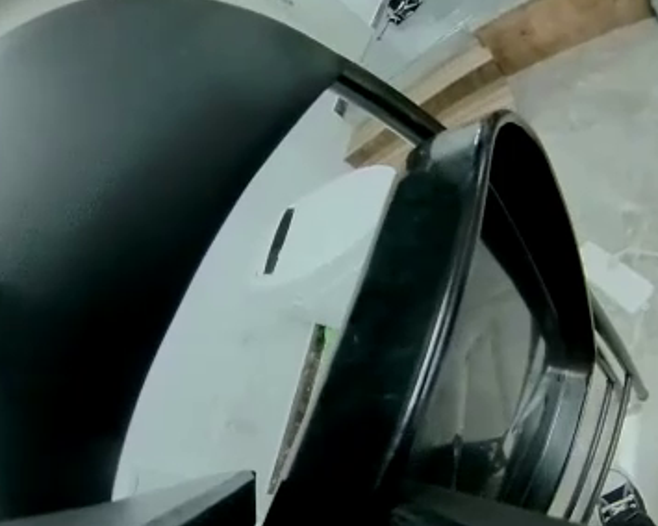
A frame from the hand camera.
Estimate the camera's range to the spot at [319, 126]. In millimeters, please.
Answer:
1877 mm.
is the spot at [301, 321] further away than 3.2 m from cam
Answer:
No.
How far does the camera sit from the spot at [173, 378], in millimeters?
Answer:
912 mm.
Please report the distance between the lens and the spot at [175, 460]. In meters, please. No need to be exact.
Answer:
0.80 m.
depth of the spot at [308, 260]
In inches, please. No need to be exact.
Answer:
33 in.
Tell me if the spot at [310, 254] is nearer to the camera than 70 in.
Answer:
Yes.
